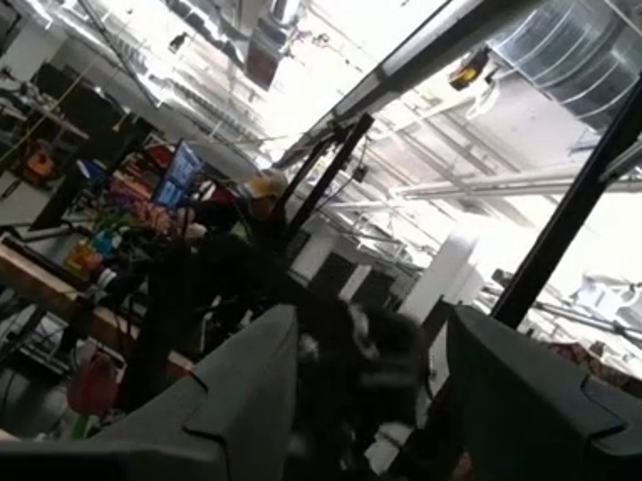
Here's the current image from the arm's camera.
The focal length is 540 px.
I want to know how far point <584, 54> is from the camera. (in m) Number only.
2.37
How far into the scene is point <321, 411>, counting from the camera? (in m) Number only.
0.45
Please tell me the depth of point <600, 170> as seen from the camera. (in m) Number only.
0.80
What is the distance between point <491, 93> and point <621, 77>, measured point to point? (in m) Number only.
1.20
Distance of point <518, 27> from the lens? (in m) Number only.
2.37
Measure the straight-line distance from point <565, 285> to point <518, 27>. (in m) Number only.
3.14
